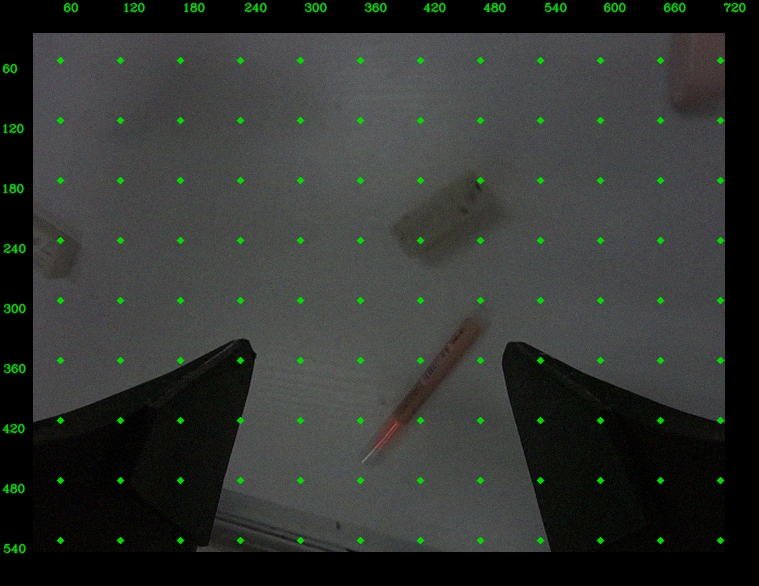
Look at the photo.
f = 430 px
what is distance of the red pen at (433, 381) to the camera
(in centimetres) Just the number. 25.8
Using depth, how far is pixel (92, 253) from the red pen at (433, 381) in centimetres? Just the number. 26.8
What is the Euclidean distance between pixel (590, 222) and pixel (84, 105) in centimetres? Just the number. 34.7
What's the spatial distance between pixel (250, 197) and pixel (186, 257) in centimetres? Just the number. 6.5
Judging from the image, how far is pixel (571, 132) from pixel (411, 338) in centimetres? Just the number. 14.3
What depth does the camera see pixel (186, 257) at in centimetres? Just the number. 29.4
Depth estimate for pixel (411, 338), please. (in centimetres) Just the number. 25.8
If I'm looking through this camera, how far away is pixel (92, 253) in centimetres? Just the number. 31.6
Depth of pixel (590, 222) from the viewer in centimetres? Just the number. 22.5
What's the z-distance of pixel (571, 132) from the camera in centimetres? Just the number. 22.3
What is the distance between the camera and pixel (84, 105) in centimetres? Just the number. 30.3
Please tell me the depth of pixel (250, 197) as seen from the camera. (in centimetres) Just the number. 27.6
